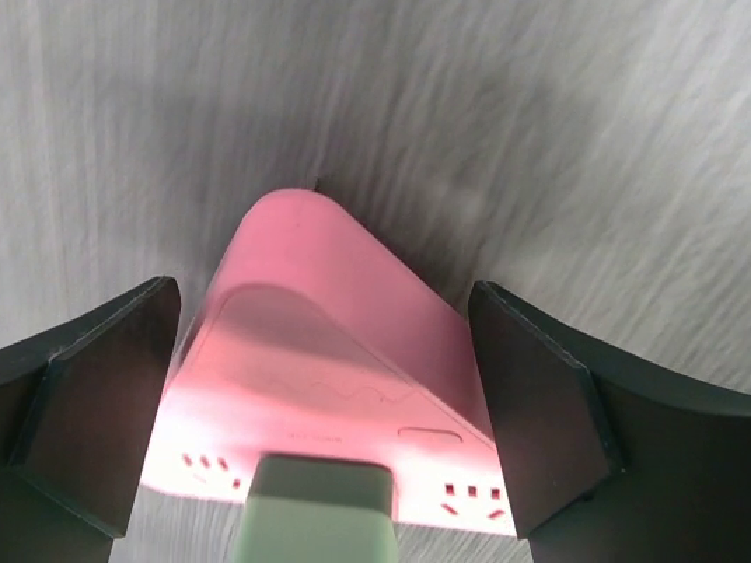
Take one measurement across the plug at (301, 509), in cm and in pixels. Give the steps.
Real size ~ 3.9 cm
Endpoints: (244, 509), (390, 509)
Size in the image = 390 - 244 = 146 px
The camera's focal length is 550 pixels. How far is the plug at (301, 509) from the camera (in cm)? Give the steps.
Depth = focal length * real size / size in the image = 550 * 3.9 / 146 = 14.7 cm
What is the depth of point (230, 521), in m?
0.255
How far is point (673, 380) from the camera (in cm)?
8.1
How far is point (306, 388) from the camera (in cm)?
13.5
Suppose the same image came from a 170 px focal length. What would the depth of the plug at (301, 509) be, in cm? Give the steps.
Depth = focal length * real size / size in the image = 170 * 3.9 / 146 = 4.5 cm
